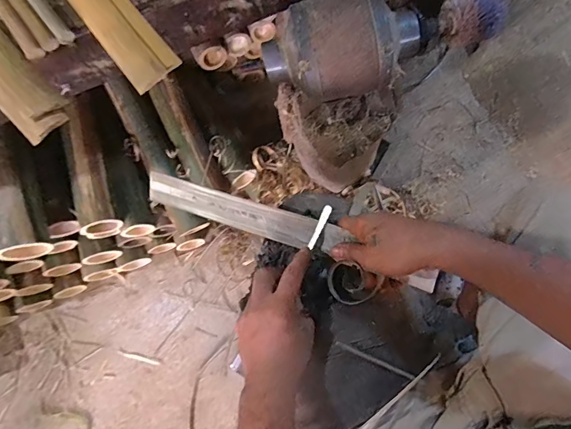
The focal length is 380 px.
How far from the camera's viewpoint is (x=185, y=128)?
0.900 metres

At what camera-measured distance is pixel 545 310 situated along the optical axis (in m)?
0.314

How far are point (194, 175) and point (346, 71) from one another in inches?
18.90

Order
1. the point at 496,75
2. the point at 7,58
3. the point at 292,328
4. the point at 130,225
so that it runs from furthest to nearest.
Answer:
the point at 496,75
the point at 130,225
the point at 7,58
the point at 292,328

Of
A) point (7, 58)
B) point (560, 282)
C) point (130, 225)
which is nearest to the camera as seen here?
point (560, 282)

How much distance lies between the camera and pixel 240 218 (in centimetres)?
48.8

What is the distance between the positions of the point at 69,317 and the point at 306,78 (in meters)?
0.848

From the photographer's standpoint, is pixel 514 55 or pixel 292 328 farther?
pixel 514 55

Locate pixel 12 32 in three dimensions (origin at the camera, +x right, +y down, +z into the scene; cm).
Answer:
(-34.4, -23.4, 54.5)

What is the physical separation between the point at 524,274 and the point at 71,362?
102.6 cm

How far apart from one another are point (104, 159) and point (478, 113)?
0.919 m

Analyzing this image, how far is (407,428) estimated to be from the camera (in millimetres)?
399

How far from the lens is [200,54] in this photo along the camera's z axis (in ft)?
3.035

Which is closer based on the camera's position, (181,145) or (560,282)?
(560,282)

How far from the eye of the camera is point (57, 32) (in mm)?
535

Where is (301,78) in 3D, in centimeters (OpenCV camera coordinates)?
(2.7, -19.7, 55.3)

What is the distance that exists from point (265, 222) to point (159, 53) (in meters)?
0.256

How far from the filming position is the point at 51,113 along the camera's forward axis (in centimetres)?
50.6

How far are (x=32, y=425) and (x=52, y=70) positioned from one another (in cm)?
81.2

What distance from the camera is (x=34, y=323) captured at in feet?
3.358

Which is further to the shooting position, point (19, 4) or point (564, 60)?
point (564, 60)

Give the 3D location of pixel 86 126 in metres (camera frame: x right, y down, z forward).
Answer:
(-0.398, -0.181, 0.846)

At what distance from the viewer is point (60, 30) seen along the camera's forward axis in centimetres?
53.5
